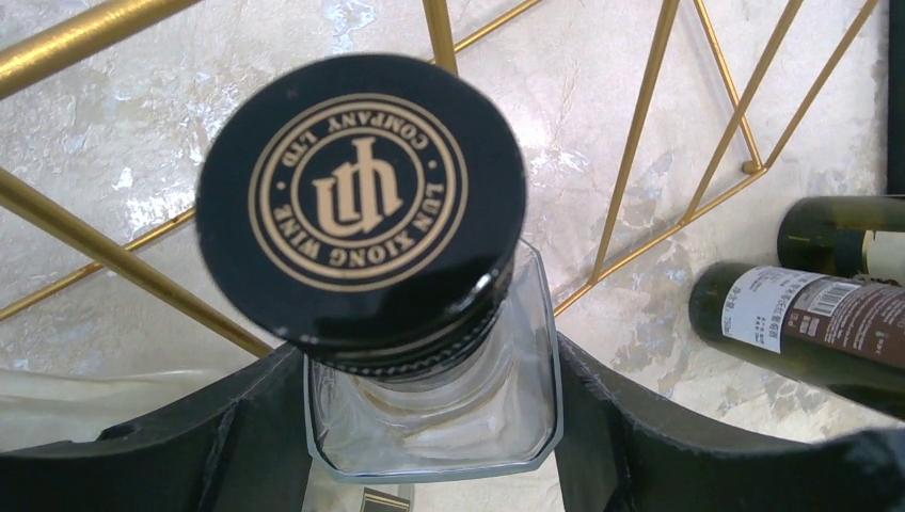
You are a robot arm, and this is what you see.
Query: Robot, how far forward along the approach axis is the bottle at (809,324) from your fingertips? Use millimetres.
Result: 73 mm
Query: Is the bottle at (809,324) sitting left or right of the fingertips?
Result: right
